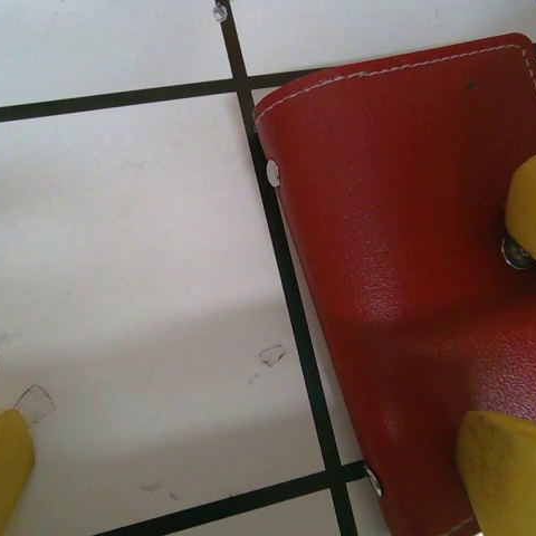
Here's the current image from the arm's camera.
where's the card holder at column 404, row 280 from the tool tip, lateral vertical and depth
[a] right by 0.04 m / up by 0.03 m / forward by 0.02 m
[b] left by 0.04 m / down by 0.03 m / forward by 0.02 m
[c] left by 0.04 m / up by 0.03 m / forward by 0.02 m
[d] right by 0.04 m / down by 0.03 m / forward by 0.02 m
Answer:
a
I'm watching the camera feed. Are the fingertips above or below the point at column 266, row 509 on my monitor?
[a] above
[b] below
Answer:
a
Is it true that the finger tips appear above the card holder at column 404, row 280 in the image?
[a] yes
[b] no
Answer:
b
